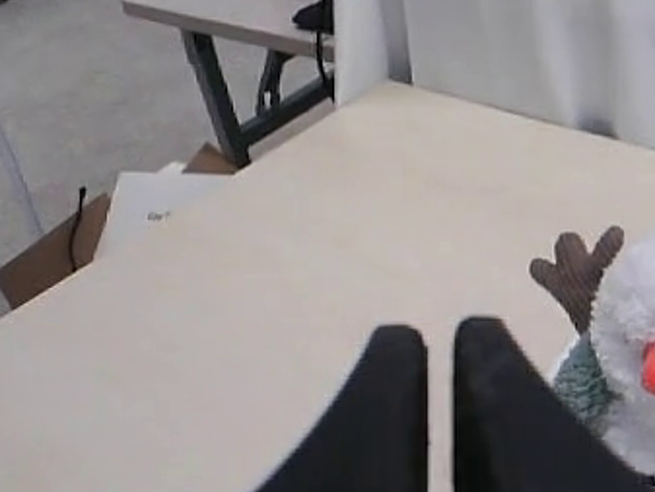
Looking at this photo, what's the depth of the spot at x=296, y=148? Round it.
37 in.
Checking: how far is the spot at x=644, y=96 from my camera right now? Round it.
32 in.
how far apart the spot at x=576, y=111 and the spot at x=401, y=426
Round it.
32 in.
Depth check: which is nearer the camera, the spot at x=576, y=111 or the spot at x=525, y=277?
The spot at x=525, y=277.
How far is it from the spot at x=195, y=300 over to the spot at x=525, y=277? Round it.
10 in.
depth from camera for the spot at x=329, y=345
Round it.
28 in.
